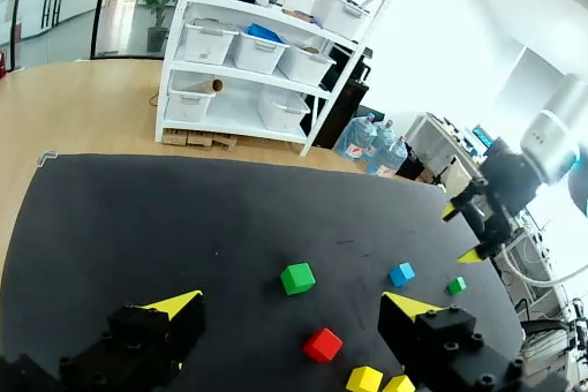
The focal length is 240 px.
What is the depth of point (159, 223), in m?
0.293
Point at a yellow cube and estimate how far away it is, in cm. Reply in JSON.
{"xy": [366, 379], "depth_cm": 22.7}
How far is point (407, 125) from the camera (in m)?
2.549
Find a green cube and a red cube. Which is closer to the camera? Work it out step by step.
Green cube: at (296, 277), depth ≈ 29.4 cm
Red cube: at (322, 346), depth ≈ 24.2 cm
Comparison: 24.2 < 29.4
Closer: red cube
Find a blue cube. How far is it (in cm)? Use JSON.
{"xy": [401, 273], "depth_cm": 37.6}
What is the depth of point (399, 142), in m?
1.992
